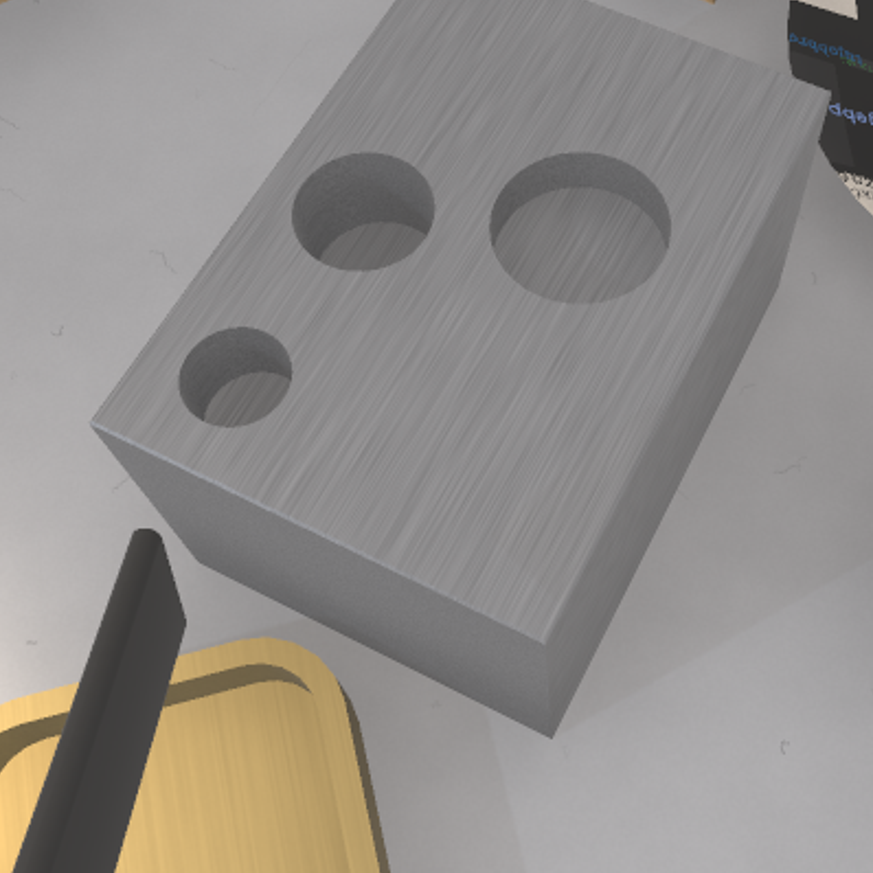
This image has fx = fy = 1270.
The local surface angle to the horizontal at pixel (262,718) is 0 deg.
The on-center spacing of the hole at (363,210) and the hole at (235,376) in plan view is 0.034 meters.
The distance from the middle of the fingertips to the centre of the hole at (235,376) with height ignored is 0.065 meters.
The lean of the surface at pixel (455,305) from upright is 90 deg.
